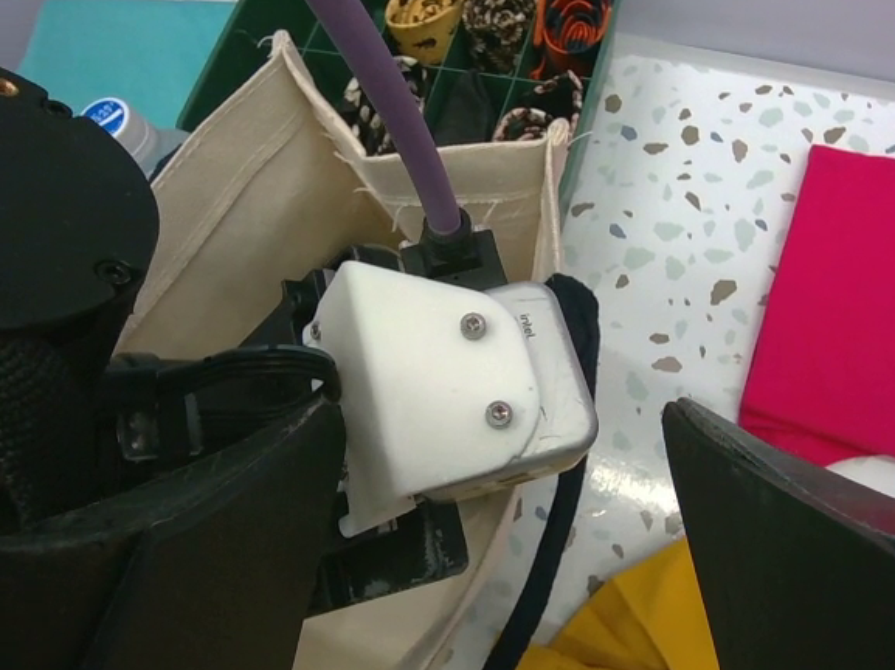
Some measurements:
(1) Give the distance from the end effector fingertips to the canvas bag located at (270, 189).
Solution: 17.5 cm
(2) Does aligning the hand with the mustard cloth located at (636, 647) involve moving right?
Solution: yes
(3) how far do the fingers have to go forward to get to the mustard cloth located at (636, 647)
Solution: 0.9 cm
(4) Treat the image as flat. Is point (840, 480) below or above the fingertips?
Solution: below
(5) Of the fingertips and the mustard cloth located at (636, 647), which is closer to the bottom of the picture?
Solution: the mustard cloth located at (636, 647)
